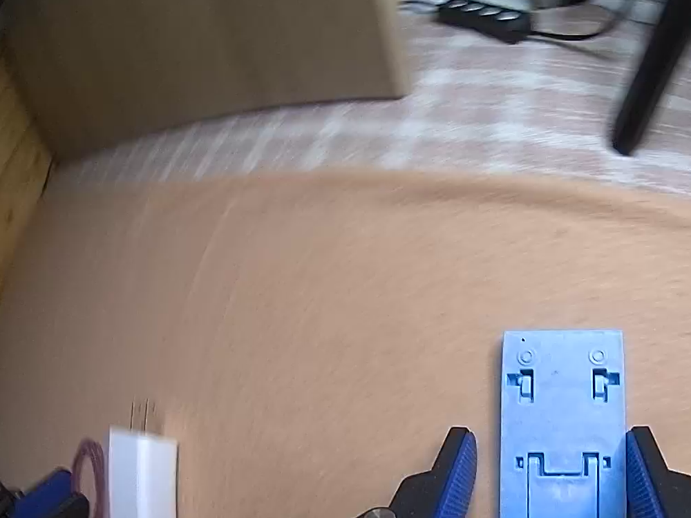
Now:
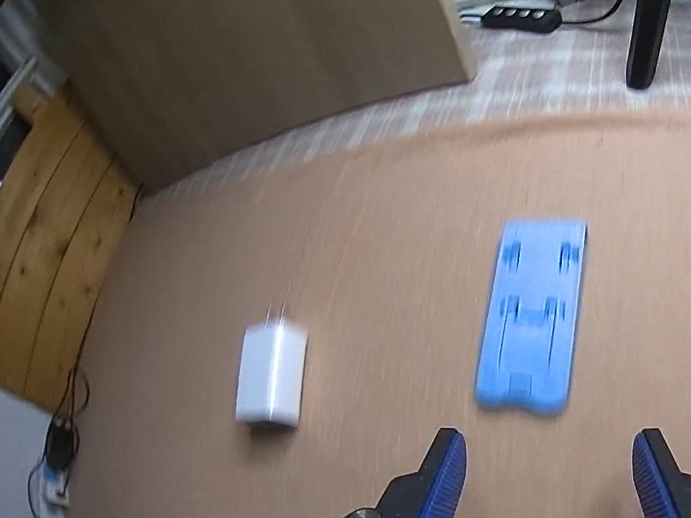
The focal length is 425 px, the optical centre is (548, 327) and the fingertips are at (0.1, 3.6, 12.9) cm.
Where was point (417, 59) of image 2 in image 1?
[337, 59]
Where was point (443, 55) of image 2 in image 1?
[369, 60]
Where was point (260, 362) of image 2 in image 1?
[128, 481]
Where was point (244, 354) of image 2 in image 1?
[110, 465]
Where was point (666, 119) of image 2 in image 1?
[655, 206]
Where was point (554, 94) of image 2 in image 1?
[508, 138]
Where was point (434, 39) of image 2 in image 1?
[361, 35]
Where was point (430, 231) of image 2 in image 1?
[314, 336]
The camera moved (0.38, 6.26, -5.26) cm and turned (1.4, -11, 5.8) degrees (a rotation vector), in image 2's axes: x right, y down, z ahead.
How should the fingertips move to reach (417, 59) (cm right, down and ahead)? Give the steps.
Same point in image 1: (337, 59)
Lens distortion: too large to triangulate
Estimated depth ≈ 24.1 cm
Right of the camera ≈ -9.1 cm
Down from the camera ≈ -18.5 cm
From the fingertips = (right, down, depth) − fingertips = (-9.1, -18.5, 24.1) − (0.1, 3.6, 12.9) = (-9.2, -22.1, 11.2) cm
Between the fingers? no
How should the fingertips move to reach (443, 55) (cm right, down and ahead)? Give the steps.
Same point in image 1: (369, 60)
Lens distortion: too large to triangulate
Estimated depth ≈ 23.7 cm
Right of the camera ≈ -7.1 cm
Down from the camera ≈ -18.3 cm
From the fingertips = (right, down, depth) − fingertips = (-7.1, -18.3, 23.7) − (0.1, 3.6, 12.9) = (-7.2, -21.9, 10.8) cm
Between the fingers? no
